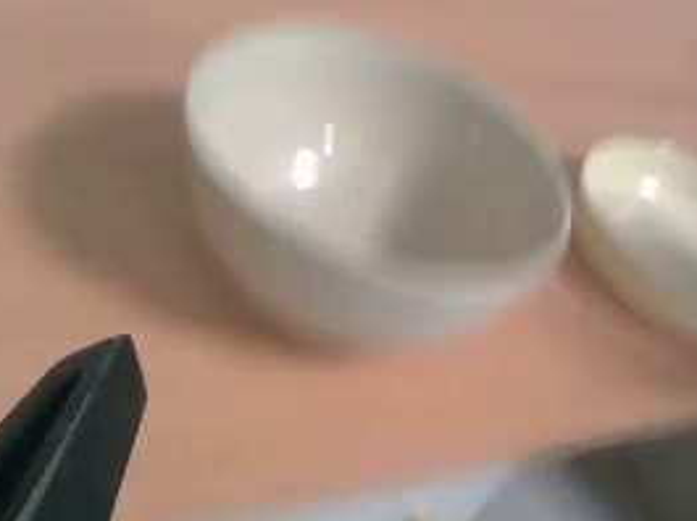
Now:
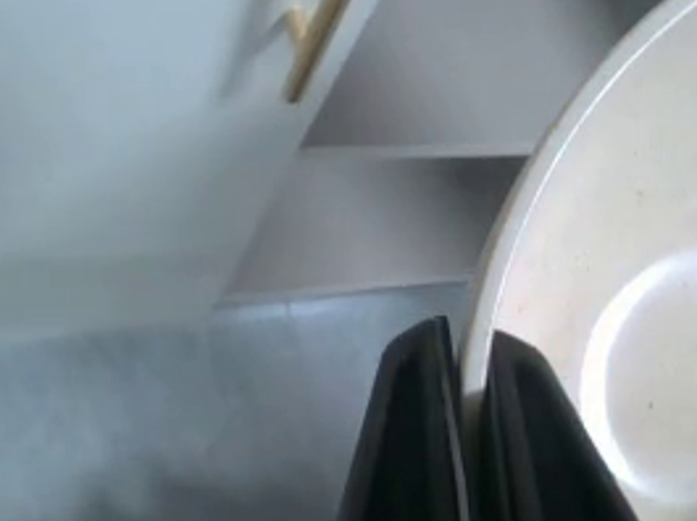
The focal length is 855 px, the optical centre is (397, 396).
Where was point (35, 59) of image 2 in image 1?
out of view
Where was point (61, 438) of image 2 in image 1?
out of view
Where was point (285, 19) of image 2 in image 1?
out of view
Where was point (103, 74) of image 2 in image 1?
out of view
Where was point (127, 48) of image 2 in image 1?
out of view
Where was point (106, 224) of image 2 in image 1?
out of view
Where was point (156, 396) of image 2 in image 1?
out of view
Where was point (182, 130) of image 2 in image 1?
out of view
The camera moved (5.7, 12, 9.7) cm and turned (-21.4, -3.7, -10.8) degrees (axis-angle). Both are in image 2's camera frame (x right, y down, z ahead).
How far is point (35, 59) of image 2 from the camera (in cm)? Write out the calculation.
Same point in image 1: out of view, so can't triangulate
Depth by eye ≈ 39.6 cm
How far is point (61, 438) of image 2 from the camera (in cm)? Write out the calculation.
Same point in image 1: out of view, so can't triangulate
Depth by eye ≈ 87.4 cm
